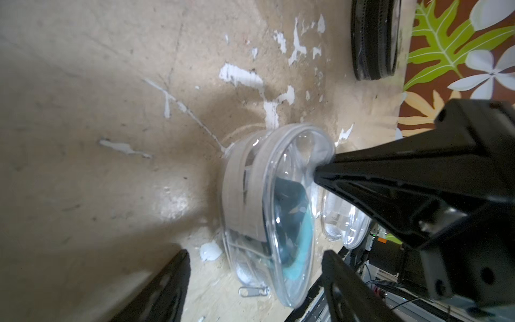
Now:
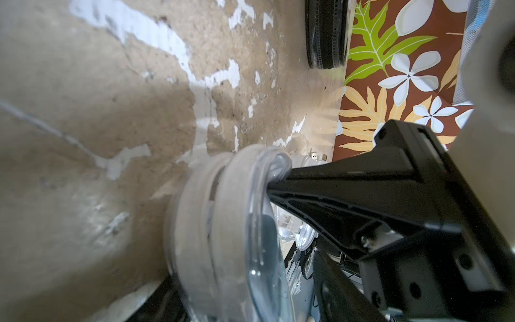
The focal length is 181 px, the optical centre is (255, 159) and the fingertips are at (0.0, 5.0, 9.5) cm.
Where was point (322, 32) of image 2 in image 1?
[367, 47]
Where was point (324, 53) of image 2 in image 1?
[370, 66]
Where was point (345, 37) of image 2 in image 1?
[392, 48]
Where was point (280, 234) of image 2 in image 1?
[326, 230]
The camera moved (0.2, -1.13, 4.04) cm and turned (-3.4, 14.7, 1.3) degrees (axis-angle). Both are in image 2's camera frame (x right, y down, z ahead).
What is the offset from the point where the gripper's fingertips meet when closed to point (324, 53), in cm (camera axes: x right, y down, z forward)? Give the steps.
Same point in image 1: (370, 66)
Lens distortion: small, but non-square pixels can throw off triangulation
Depth by eye ≈ 20.0 cm
Right of the camera ≈ 7.6 cm
Down from the camera ≈ -10.9 cm
From the fingertips = (right, down, depth) − fingertips = (7.6, -10.9, 20.0) − (0.0, 5.0, 9.5) = (7.6, -15.9, 10.5) cm
Between the fingers? no
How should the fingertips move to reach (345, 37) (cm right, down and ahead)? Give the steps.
Same point in image 1: (392, 48)
Lens distortion: small
Without the rotation = (392, 48) rotated by (3.4, -14.7, -1.3) degrees = (331, 47)
Disparity in x = 331 − 345 = -14 px
Pixels from centre = 331 − 255 = 76 px
Depth = (focal length × move right − pixels from centre × move ahead) ÷ disparity = (181 × 0.2 − 76 × 4.04) ÷ (-14) = (36.2 − 307.04) ÷ (-14) = -270.84 ÷ (-14) = 19.3 cm
Right of the camera ≈ 9.6 cm
Down from the camera ≈ -12.1 cm
From the fingertips = (right, down, depth) − fingertips = (9.6, -12.1, 19.3) − (0.0, 5.0, 9.5) = (9.6, -17.1, 9.8) cm
Between the fingers? no
